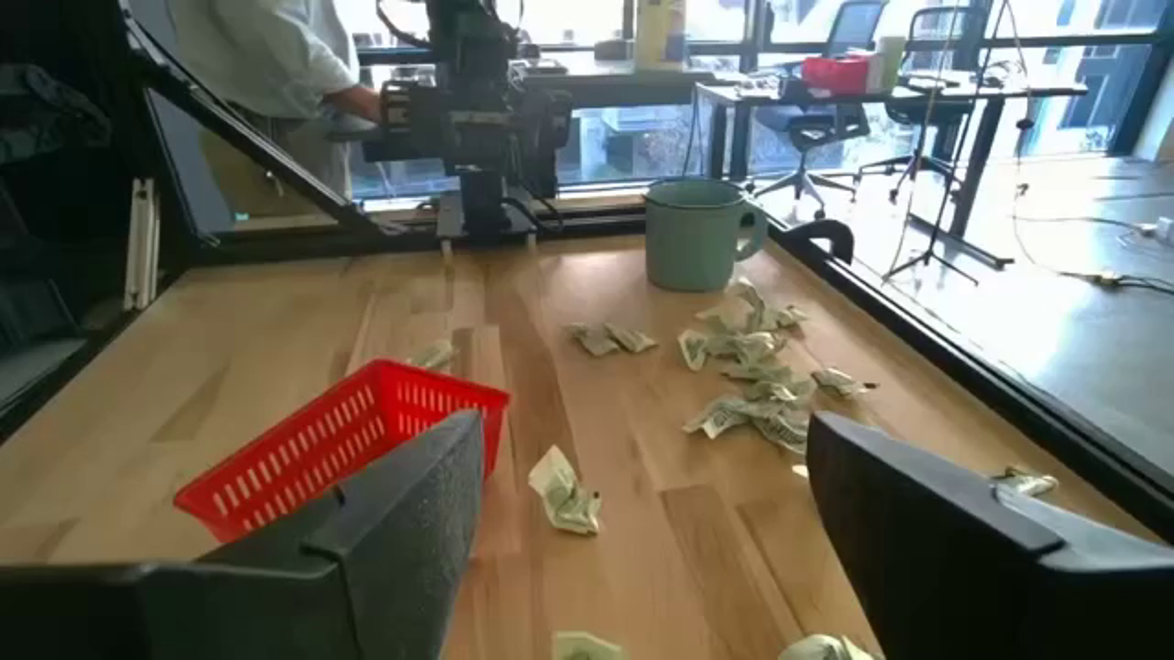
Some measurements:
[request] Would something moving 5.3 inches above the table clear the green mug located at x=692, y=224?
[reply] Yes.
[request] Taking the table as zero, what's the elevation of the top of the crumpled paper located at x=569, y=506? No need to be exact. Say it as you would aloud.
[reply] One inch.
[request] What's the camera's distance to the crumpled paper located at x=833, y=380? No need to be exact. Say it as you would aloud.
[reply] Nineteen inches.
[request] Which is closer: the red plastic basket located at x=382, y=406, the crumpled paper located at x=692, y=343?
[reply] The red plastic basket.
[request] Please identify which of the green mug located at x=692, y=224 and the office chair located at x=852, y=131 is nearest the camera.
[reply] The green mug.
